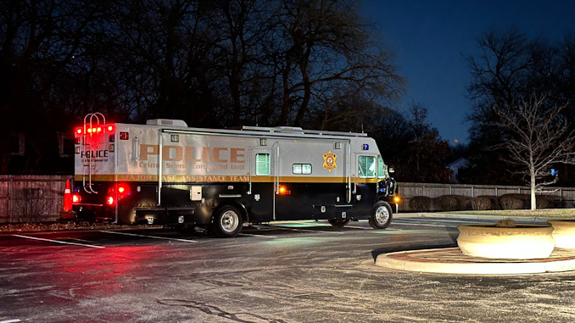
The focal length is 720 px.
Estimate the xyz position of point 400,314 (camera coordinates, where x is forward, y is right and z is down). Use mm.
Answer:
(8539, 1347, 1817)

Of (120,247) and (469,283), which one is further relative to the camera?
(120,247)

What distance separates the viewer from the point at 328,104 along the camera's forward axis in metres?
32.0

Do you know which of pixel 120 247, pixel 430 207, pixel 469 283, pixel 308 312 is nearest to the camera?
pixel 308 312

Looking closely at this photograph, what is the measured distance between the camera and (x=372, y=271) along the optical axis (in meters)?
12.3

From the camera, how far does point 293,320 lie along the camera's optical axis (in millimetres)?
8141

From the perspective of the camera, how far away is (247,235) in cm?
2014

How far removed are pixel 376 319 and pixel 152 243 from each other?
1036cm

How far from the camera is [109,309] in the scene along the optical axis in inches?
350

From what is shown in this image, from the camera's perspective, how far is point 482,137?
68250 mm

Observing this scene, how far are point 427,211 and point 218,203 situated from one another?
2011 centimetres

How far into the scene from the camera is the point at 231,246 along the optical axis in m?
16.8

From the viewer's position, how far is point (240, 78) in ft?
102

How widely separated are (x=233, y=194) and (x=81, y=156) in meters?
4.08

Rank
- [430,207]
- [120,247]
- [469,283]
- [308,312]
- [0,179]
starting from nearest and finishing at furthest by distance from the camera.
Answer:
[308,312]
[469,283]
[120,247]
[0,179]
[430,207]

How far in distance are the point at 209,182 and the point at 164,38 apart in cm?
1229

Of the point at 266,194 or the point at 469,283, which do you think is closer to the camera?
the point at 469,283

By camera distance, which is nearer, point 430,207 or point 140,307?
point 140,307

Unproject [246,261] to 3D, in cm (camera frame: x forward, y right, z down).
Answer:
(1388, -80, 194)

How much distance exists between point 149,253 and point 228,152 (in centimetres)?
460

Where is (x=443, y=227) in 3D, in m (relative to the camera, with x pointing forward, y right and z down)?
(23.69, 5.14, 2.18)

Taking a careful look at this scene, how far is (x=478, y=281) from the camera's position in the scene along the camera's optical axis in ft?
36.3

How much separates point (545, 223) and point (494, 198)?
1264 cm
